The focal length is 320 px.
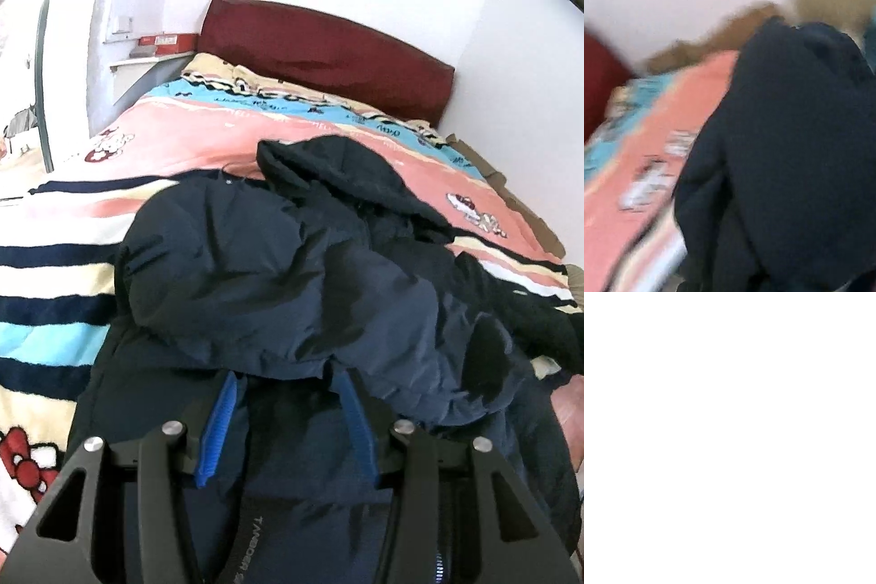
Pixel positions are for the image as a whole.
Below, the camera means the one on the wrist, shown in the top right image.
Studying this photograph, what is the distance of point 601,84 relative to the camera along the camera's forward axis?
1.514 meters

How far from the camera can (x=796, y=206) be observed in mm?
72

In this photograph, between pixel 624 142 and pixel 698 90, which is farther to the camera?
pixel 624 142

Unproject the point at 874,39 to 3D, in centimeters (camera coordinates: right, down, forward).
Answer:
(17.9, -13.7, 35.5)

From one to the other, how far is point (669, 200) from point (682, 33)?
62.4cm

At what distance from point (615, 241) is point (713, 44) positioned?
570 millimetres

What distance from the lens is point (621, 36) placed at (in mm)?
1337

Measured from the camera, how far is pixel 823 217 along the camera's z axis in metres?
0.069

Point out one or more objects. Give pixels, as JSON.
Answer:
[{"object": "jacket", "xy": [808, 155]}]

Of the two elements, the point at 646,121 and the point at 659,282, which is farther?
the point at 646,121

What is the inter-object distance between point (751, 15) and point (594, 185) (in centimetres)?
69.5

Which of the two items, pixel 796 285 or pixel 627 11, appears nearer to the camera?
pixel 796 285

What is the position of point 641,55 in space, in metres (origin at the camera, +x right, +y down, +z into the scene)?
(-0.403, -0.414, 1.374)

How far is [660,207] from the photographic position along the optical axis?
56.8 centimetres

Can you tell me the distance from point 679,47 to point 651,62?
0.308 metres

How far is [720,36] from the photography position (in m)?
0.813

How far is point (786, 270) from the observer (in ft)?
0.233

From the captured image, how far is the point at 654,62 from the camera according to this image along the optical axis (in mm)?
1292
